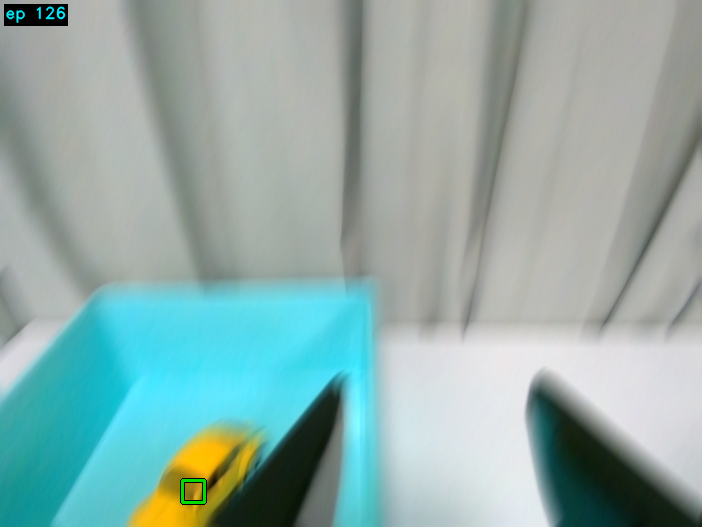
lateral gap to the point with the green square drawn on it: Left 0.137 metres.
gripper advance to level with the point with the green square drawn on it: 0.130 metres.
